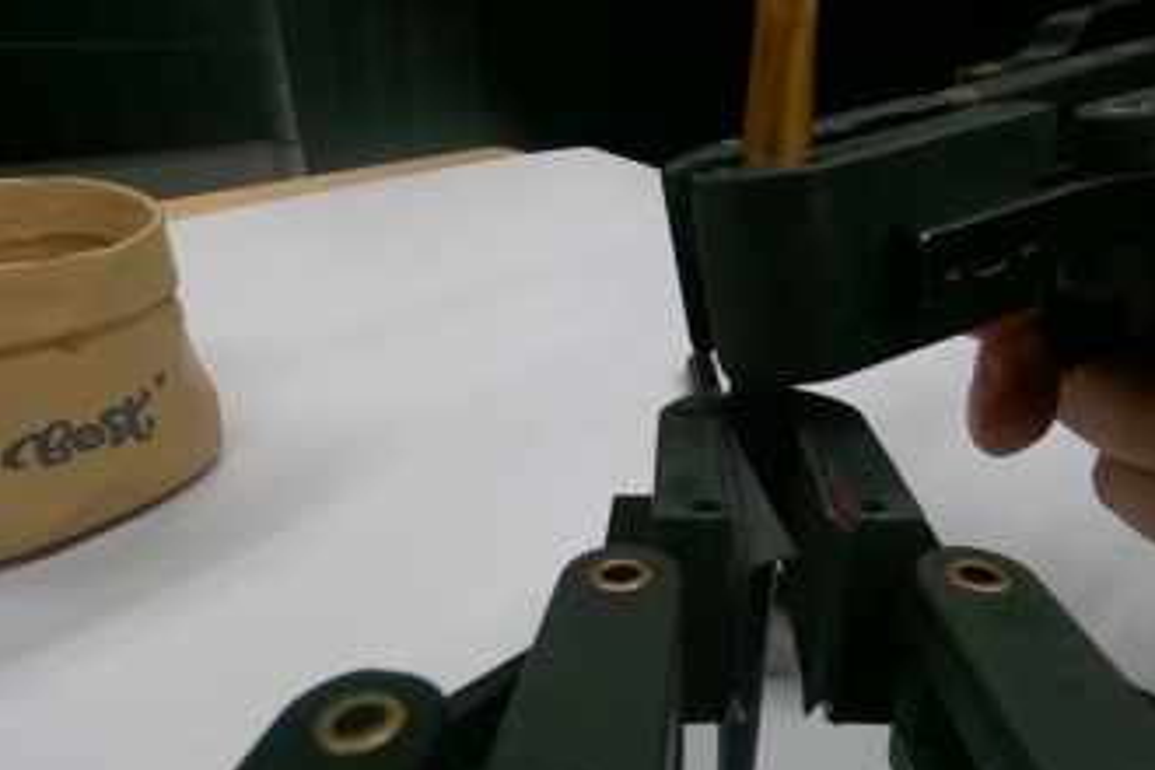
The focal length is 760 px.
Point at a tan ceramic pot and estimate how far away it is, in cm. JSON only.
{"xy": [78, 407], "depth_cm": 18.7}
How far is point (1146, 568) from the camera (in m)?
0.235
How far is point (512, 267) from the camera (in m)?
0.388
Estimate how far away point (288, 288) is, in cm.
34.5
